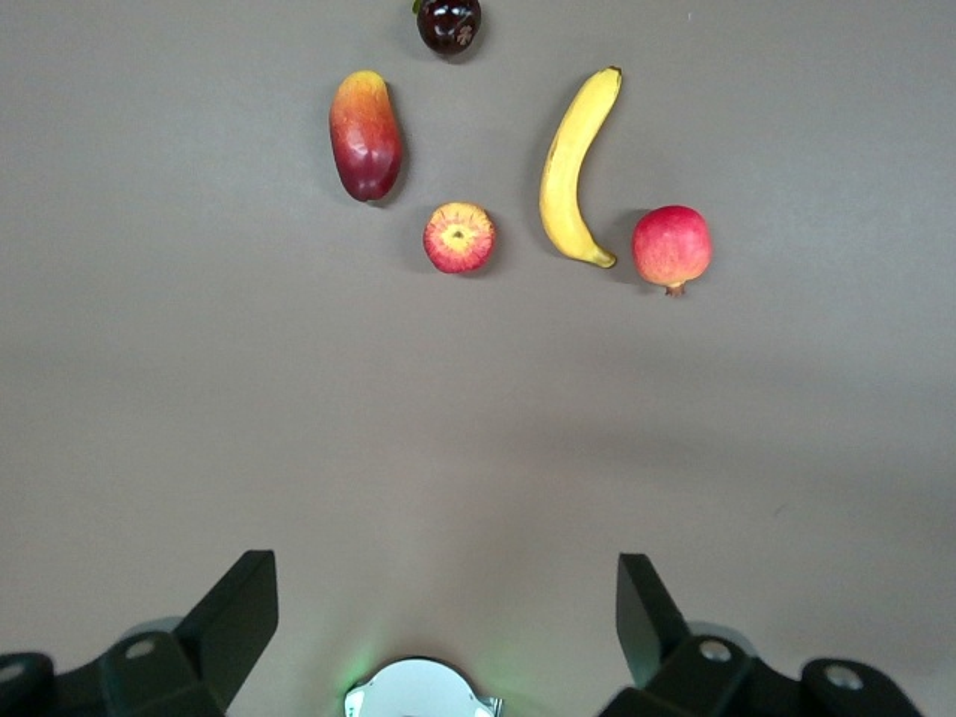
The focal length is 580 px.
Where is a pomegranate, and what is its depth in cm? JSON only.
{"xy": [672, 238], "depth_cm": 54.1}
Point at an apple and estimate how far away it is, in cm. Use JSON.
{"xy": [459, 230], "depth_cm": 55.5}
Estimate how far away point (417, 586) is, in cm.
70.6
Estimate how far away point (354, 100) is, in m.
0.55
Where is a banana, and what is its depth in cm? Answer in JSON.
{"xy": [562, 220], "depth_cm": 57.5}
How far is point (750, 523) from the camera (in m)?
0.67
